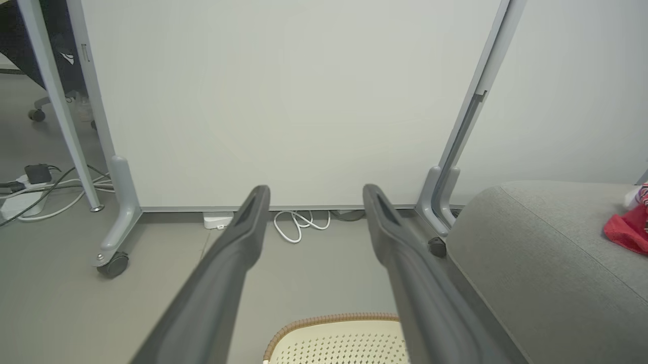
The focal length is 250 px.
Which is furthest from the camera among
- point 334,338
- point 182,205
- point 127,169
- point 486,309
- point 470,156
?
point 470,156

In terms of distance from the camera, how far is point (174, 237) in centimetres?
74.0

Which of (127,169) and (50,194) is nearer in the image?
(127,169)

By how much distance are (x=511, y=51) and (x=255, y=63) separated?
0.711 meters

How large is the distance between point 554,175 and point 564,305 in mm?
853

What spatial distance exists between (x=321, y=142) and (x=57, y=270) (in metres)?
0.771

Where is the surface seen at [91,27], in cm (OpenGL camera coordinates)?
(-49.4, 31.4, -49.1)

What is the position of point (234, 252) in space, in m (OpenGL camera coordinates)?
(-0.027, -0.023, -0.073)

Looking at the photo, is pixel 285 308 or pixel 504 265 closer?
pixel 504 265

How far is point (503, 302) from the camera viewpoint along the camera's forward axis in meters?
0.487

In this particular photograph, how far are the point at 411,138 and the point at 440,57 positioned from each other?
23.8 cm

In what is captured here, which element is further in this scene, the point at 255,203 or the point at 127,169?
the point at 127,169

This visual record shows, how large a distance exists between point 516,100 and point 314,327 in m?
0.879

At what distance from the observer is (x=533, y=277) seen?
0.434 metres

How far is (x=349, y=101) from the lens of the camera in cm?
68.0

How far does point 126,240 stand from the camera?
708 mm

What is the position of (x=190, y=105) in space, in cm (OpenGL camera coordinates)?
(-33.5, 17.3, -60.9)

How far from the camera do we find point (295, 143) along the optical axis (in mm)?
713

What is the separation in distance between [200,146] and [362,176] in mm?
493

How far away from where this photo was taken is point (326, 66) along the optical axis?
0.622 meters

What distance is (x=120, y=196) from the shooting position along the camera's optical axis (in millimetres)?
673

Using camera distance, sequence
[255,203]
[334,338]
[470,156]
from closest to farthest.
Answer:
[255,203] → [334,338] → [470,156]

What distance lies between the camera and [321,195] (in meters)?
0.827
